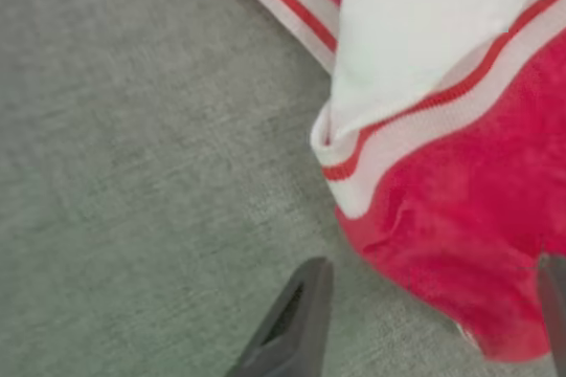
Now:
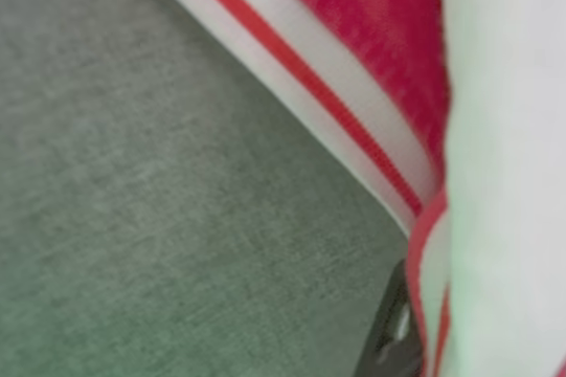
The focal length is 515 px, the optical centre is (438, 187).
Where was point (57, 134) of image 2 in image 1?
[372, 315]
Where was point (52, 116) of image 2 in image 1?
[370, 305]
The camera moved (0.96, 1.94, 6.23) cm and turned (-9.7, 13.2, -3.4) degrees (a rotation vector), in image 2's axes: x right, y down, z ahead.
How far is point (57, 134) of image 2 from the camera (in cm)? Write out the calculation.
Match in image 1: (372, 315)
Lens distortion: too large to triangulate
Estimated depth ≈ 8.8 cm
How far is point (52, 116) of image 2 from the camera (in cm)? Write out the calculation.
Match in image 1: (370, 305)
Lens distortion: too large to triangulate
Estimated depth ≈ 8.8 cm
